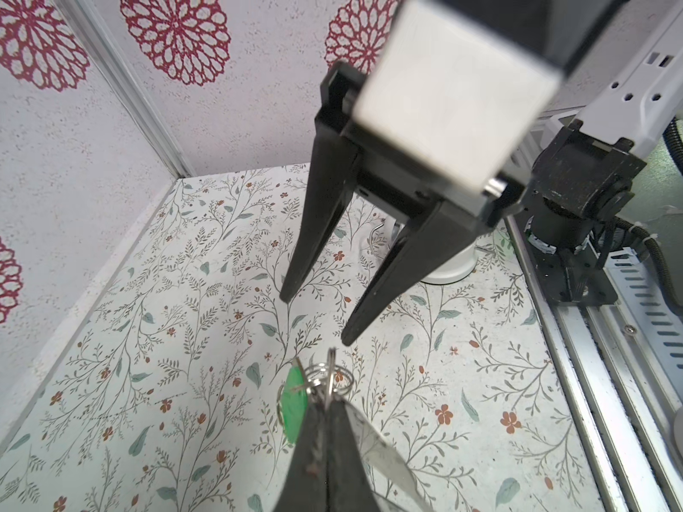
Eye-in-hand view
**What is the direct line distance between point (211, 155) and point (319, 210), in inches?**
28.7 in.

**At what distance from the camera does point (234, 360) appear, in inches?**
15.6 in.

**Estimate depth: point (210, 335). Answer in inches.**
16.8 in.

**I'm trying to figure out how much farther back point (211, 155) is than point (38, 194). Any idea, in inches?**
10.9 in.

